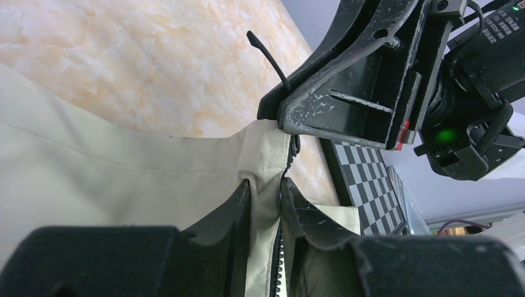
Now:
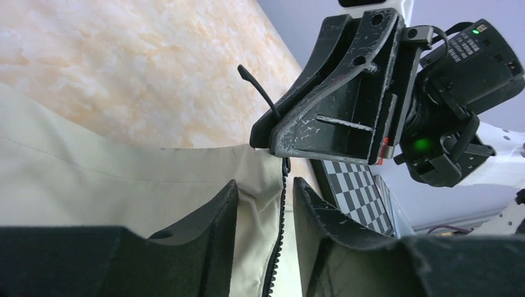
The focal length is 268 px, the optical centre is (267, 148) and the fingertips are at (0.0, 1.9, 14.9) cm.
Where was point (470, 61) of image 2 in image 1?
[507, 42]
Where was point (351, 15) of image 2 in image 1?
out of view
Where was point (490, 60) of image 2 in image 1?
out of view
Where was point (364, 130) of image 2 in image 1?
[383, 111]
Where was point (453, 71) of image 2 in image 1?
[487, 53]
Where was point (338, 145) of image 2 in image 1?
[354, 127]
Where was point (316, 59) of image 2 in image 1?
[333, 34]
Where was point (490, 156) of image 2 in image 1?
[522, 148]
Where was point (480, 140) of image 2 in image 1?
[511, 131]
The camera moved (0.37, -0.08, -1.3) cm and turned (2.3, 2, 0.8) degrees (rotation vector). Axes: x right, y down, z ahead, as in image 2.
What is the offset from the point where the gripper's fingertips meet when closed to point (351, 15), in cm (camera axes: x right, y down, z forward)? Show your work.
Match in image 1: out of view, so can't triangulate
Estimated depth ~ 20.3 cm
Right of the camera = (x - centre x) * depth / focal length = (351 - 267) * 20.3 / 268 = 6.4 cm
Down from the camera = (y - centre y) * depth / focal length = (15 - 148) * 20.3 / 268 = -10.1 cm
From the fingertips = (right, down, depth) - fingertips = (6.4, -10.1, 20.3) - (0.0, 1.9, 14.9) = (6.4, -12.0, 5.4) cm
Between the fingers? no
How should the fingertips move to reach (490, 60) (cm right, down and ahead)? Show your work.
Match in image 1: out of view, so can't triangulate
Estimated depth ~ 20.1 cm
Right of the camera ~ 17.0 cm
Down from the camera ~ -6.7 cm
From the fingertips = (right, down, depth) - fingertips = (17.0, -6.7, 20.1) - (0.0, 1.9, 14.9) = (17.0, -8.6, 5.2) cm
Between the fingers? no
